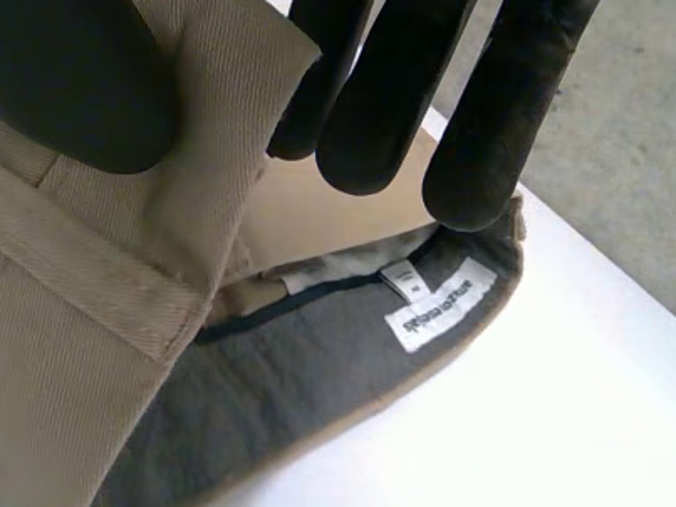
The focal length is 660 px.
If I'm looking through this camera, how far away is pixel (648, 365)? [cm]
It's 48.1 centimetres away.
If I'm looking through this camera, how far away is pixel (665, 59)? [cm]
It's 53.6 centimetres away.
If I'm looking through this camera, how far away is pixel (665, 175)? [cm]
It's 56.0 centimetres away.
If I'm looking through this camera, how far away is pixel (641, 197)? [cm]
It's 57.1 centimetres away.
If I'm looking through this camera, how far away is pixel (608, 371)? [cm]
It's 43.8 centimetres away.
If I'm looking through this camera, how far away is pixel (638, 138)? [cm]
It's 55.9 centimetres away.
Is pixel (606, 328) less than 20 centimetres from the camera?
no
